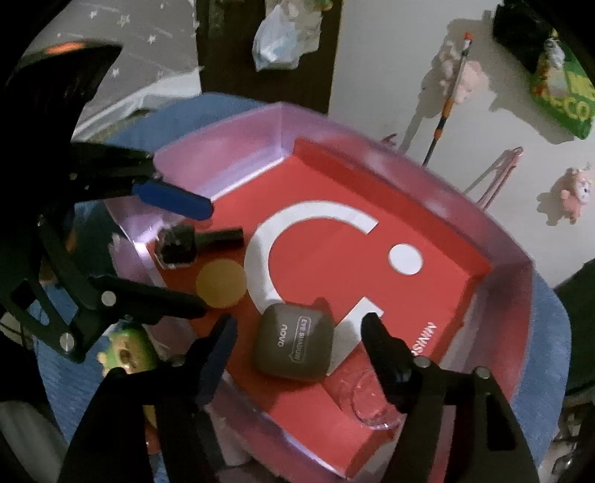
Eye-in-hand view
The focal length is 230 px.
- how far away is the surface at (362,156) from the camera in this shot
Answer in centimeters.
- approximately 20.3 cm
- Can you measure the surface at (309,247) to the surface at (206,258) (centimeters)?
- approximately 8.7 cm
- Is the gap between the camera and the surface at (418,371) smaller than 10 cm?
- yep
